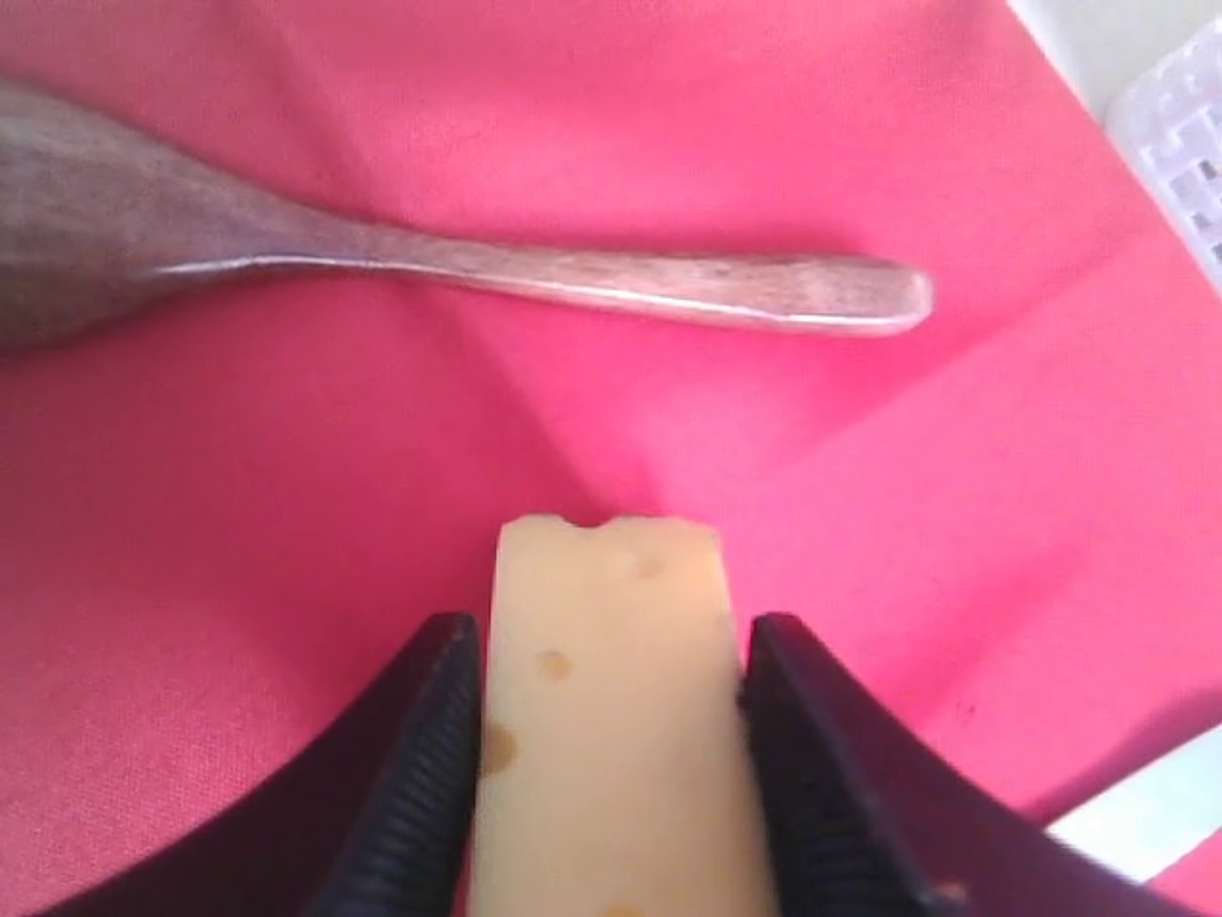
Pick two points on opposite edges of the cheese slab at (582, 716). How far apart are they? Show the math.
True size ≈ 2.8 cm
Edge pixels: (485, 716), (739, 716)
Size in the image = 739 − 485 = 254 px
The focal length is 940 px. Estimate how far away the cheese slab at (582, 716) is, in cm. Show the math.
Depth = focal length × true size ÷ size in the image = 940 × 2.8 ÷ 254 = 10.4 cm
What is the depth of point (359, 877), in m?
0.066
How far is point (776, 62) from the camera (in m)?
0.185
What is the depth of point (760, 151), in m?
0.180
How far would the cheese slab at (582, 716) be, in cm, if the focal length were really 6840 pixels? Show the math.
Depth = focal length × true size ÷ size in the image = 6840 × 2.8 ÷ 254 = 75.4 cm
